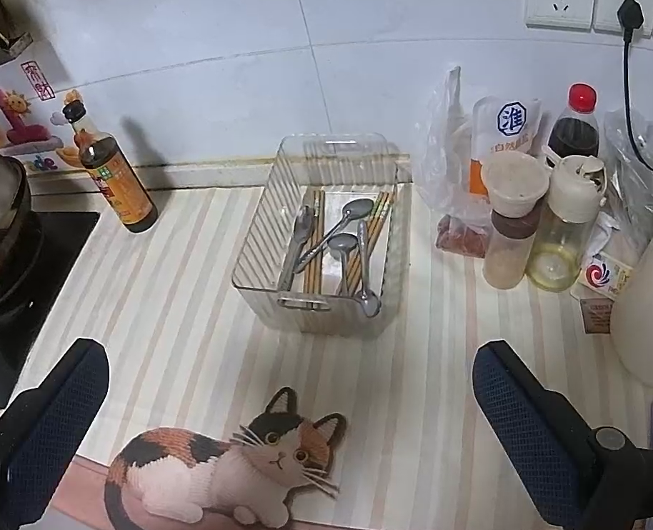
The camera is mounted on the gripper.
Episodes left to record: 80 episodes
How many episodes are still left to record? There are 80 episodes left to record.
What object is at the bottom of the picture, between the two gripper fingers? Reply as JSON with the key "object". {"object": "calico cat figure or picture"}
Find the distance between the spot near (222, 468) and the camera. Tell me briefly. The camera is 446 millimetres from the spot near (222, 468).
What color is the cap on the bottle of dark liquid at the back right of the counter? The cap is red.
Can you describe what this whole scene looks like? It is a kitchen counter with a striped covering against a tiled wall, seen between two dark gripper fingers. A clear basket of spoons and chopsticks sits in the middle, with bottles, jars and plastic bags to the right and a sauce bottle next to a dark stove on the left. A calico cat figure or picture lies along the front edge.
